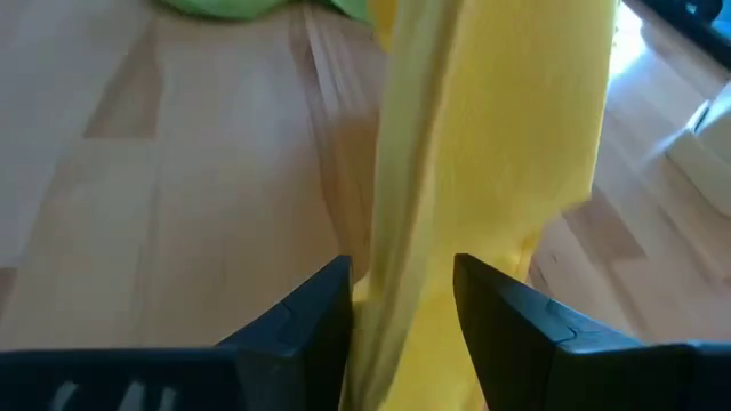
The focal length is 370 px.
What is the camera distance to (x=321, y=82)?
244mm

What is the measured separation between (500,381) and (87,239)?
0.517 feet

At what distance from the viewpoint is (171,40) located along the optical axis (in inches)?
9.27

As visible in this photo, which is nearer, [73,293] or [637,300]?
[73,293]

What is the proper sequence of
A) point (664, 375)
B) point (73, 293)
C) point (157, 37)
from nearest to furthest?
point (664, 375), point (73, 293), point (157, 37)

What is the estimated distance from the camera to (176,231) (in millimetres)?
157

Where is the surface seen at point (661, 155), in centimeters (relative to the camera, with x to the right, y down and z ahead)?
(23.0, -4.0, 28.8)

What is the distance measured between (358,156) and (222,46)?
0.125 metres

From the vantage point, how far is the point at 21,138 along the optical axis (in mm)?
167

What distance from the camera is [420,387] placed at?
0.464 ft

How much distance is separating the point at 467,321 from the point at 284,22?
0.874 ft

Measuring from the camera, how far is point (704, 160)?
266 millimetres

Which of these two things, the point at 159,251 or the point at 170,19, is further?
the point at 170,19

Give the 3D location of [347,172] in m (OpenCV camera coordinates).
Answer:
(-0.012, -0.018, 0.201)

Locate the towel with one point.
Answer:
(411, 263)

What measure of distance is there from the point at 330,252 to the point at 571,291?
12.4 cm

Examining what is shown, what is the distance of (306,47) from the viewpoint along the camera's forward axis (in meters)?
0.266

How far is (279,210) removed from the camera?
176 mm
